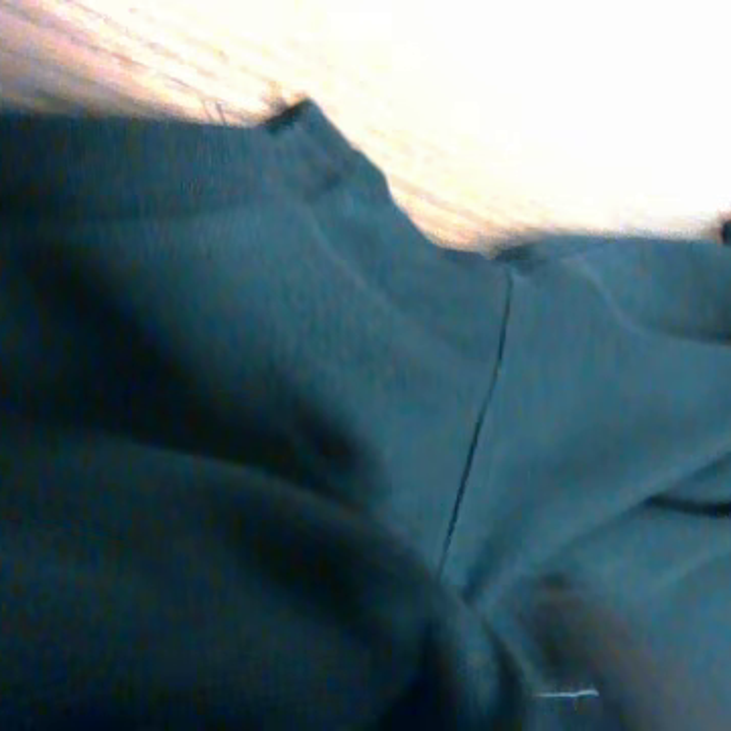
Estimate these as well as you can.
the black garment at (331, 476) L/R = left
